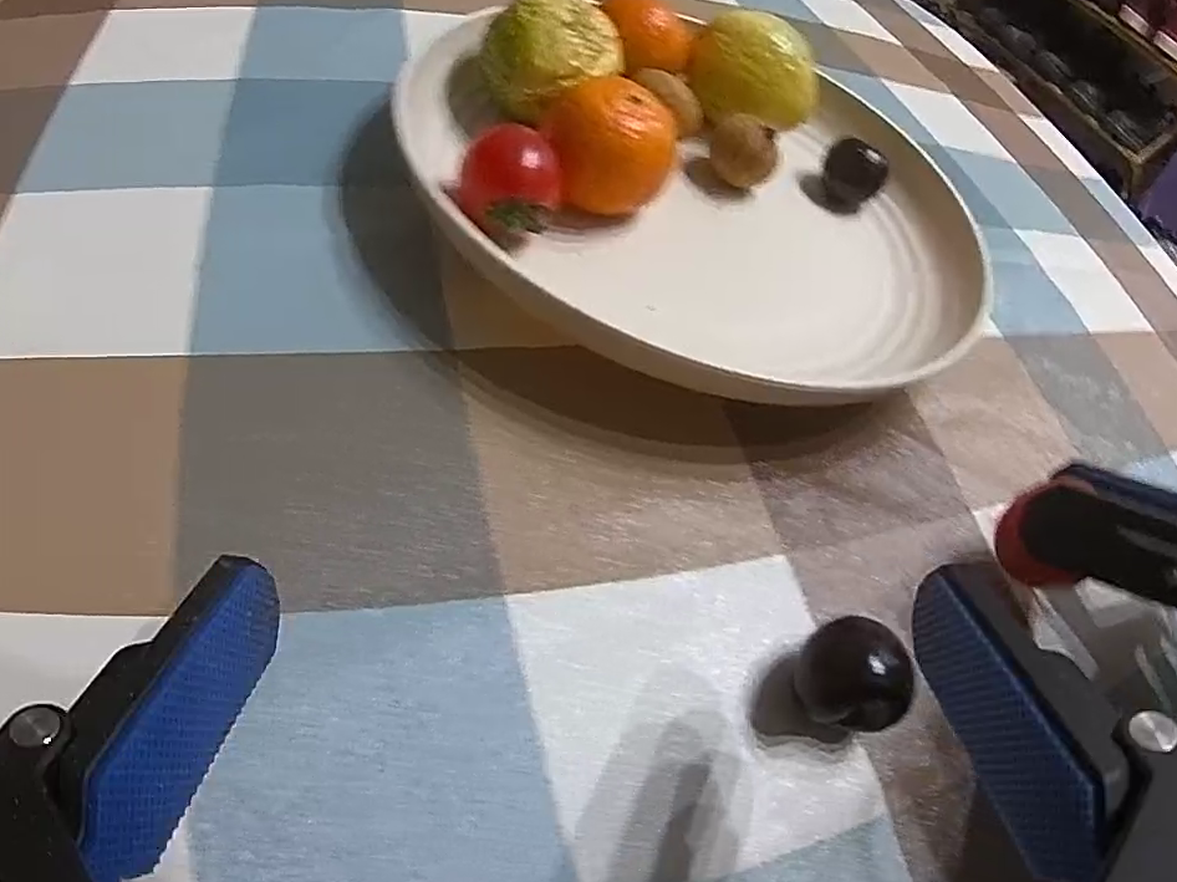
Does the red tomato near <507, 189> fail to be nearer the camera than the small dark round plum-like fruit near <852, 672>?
yes
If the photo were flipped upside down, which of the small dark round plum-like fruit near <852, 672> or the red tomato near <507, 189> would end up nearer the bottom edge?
the red tomato
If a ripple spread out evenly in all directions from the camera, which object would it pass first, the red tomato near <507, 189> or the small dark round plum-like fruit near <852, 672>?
the small dark round plum-like fruit
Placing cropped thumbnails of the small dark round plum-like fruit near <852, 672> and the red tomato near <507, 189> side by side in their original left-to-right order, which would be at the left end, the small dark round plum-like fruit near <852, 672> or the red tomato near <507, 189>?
the red tomato
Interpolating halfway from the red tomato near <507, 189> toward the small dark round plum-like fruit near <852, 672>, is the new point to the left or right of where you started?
right
